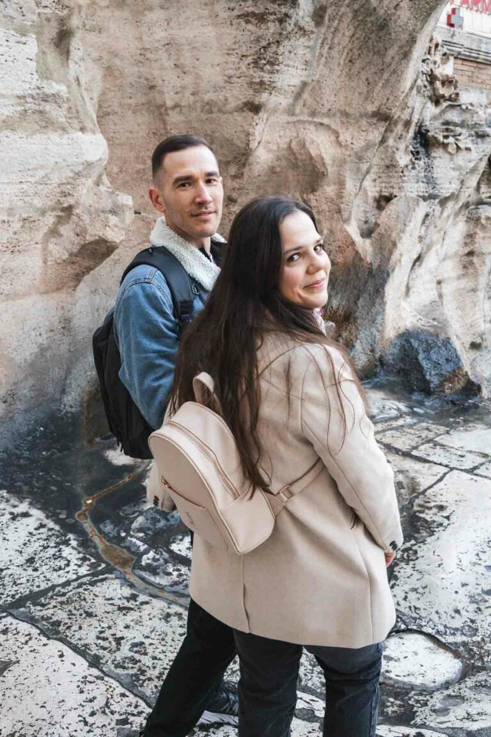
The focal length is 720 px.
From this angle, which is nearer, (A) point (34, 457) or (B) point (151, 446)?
(B) point (151, 446)

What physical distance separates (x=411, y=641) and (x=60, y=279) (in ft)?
7.15

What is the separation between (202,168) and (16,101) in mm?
1437

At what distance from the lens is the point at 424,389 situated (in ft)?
15.0

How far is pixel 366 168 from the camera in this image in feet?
15.0

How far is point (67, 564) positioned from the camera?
8.20 ft

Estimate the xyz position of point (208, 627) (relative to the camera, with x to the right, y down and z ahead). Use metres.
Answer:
(-0.08, 0.53, 1.48)

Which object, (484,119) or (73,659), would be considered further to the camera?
(484,119)

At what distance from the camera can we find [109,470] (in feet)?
10.6

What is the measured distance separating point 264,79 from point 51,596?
2662 mm

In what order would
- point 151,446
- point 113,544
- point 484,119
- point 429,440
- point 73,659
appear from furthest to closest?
point 484,119 → point 429,440 → point 113,544 → point 73,659 → point 151,446

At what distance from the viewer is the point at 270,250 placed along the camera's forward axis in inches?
51.1

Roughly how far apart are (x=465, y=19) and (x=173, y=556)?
990 cm

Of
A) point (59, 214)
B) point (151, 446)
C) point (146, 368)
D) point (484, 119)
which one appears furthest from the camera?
point (484, 119)

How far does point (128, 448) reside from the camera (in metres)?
1.82

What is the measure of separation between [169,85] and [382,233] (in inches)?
70.2

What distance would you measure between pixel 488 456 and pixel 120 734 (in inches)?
95.4

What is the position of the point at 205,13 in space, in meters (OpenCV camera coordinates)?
(-0.19, -1.69, 3.40)

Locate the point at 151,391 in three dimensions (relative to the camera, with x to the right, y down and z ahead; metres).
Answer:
(-0.21, 0.05, 1.61)

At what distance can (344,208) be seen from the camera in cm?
459

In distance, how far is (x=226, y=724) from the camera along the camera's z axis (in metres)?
1.78

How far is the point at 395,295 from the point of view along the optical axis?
15.7 feet

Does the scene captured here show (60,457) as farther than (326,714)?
Yes
